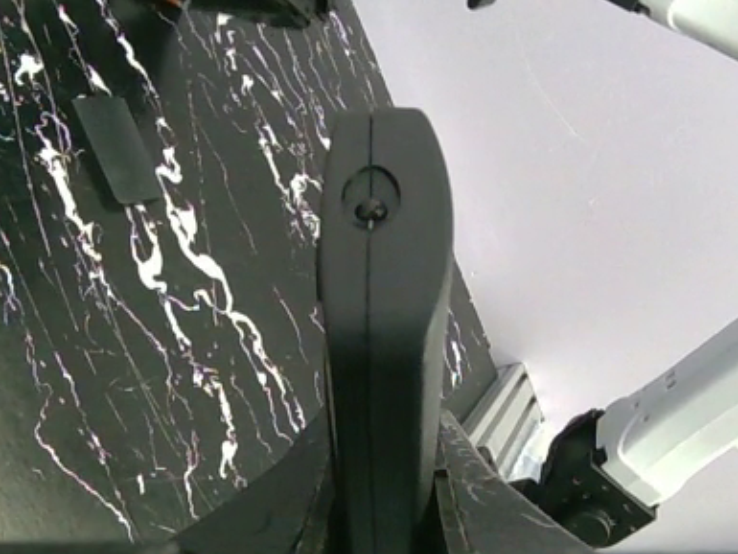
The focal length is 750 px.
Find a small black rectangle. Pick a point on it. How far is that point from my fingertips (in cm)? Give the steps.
Where the fingertips would meet: pixel (386, 422), depth ≈ 14.9 cm
Small black rectangle: pixel (106, 115), depth ≈ 38.3 cm
Forward = object depth - fingertip depth = 38.3 - 14.9 = 23.4 cm
Right of the fingertips ≈ -14.7 cm
Down from the fingertips ≈ -12.7 cm
Straight-line distance = sqrt(forward^2 + right^2 + down^2) = sqrt(23.4^2 + (-14.7)^2 + (-12.7)^2) = 30.4 cm
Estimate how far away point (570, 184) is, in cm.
79.4
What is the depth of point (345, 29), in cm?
71.1
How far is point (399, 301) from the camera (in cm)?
7.3
